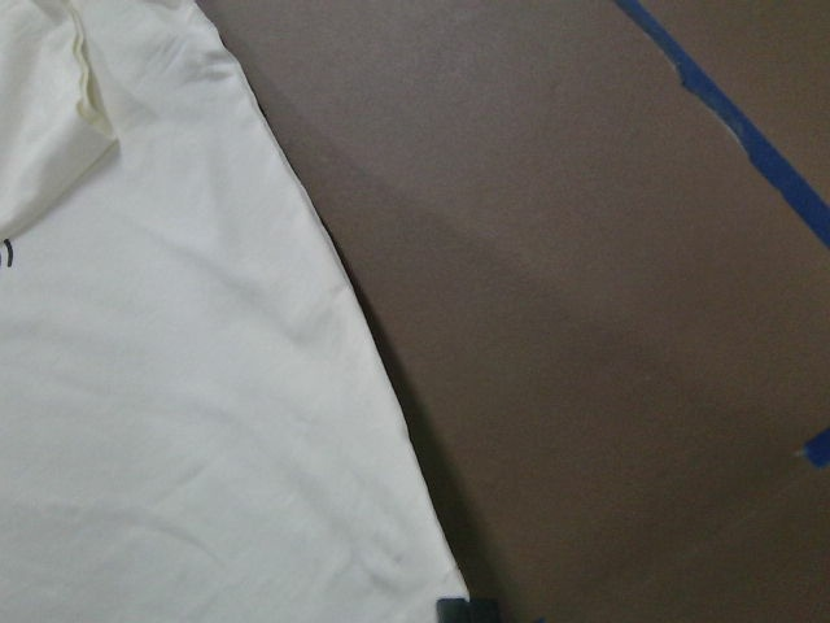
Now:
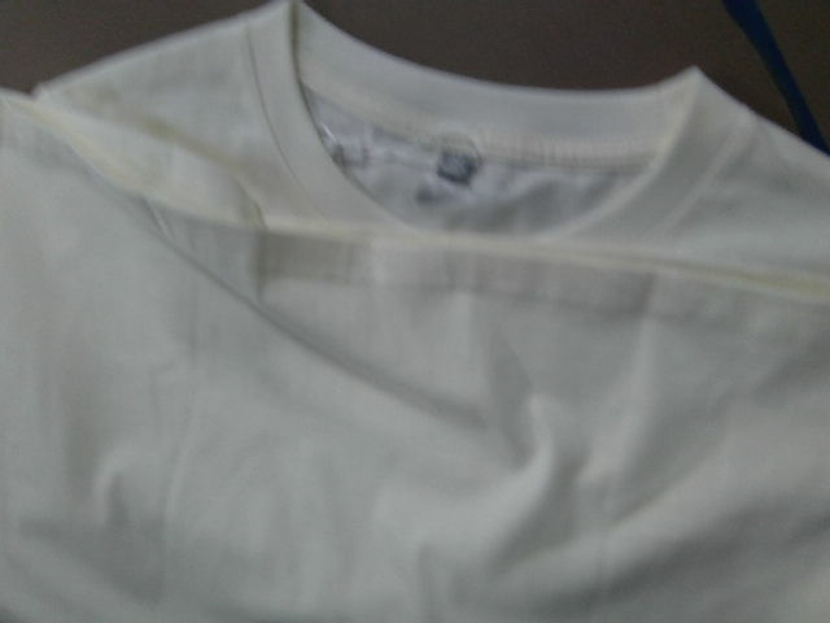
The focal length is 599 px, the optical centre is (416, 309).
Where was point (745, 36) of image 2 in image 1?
out of view
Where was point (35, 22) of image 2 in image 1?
out of view
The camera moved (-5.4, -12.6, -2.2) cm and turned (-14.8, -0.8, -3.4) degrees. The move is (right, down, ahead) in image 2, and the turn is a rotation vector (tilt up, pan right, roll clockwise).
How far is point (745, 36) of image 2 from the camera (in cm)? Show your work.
In image 1: out of view, so can't triangulate
Depth ~ 23.0 cm
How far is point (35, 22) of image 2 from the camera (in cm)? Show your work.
In image 1: out of view, so can't triangulate
Depth ~ 28.8 cm
